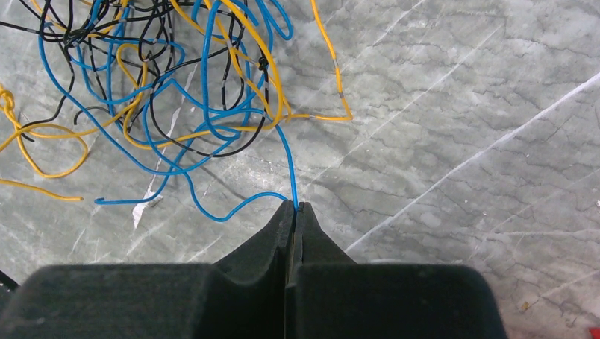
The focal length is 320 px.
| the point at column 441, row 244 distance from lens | 163 millimeters |
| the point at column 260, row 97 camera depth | 173 millimeters |
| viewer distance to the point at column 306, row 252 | 86 millimeters |
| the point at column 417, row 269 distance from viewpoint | 33 millimeters |
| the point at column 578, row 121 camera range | 138 millimeters |
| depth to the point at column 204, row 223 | 200 millimeters |
